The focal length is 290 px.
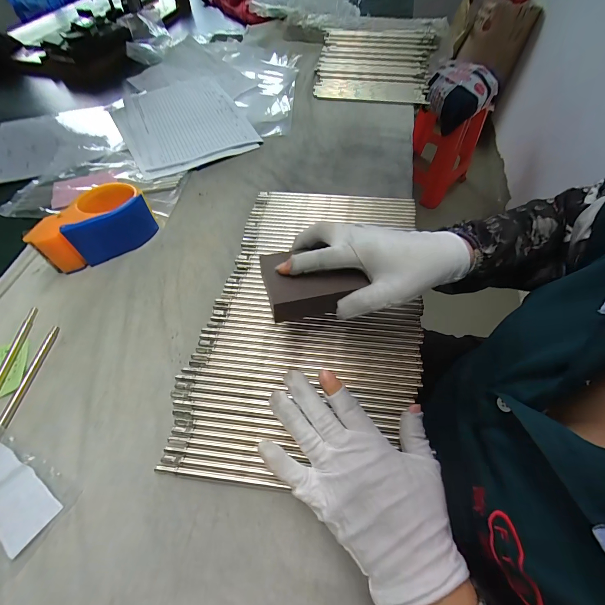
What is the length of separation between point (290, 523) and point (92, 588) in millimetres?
153

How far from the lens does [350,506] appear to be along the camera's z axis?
0.200 meters

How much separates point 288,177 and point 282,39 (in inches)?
25.85

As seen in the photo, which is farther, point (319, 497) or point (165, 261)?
point (165, 261)

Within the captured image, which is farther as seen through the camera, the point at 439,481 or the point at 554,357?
the point at 439,481

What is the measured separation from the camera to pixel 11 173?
50.1 centimetres

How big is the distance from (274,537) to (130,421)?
16.6cm

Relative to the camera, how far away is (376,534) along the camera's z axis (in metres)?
0.193

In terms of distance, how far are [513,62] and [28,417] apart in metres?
2.712

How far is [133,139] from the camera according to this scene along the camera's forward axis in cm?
54.1

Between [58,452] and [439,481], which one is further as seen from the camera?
[58,452]

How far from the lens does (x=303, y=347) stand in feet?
1.021

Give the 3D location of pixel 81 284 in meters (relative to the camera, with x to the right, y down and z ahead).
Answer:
(-0.285, -0.023, 0.375)

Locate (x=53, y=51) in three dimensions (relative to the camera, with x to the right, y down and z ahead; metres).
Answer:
(-0.621, -0.624, 0.722)

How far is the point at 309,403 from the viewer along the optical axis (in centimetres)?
23.9

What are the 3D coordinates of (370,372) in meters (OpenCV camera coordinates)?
(0.069, 0.071, 0.294)

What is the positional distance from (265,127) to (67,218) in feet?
1.278

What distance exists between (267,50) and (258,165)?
0.495 meters

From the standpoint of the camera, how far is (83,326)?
33.6cm

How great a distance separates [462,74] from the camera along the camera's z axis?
1367 millimetres

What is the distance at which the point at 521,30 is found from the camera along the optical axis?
5.568 feet

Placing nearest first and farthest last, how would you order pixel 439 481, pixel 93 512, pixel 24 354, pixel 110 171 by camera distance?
1. pixel 439 481
2. pixel 93 512
3. pixel 24 354
4. pixel 110 171

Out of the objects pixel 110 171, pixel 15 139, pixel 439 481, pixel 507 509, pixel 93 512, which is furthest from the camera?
pixel 15 139
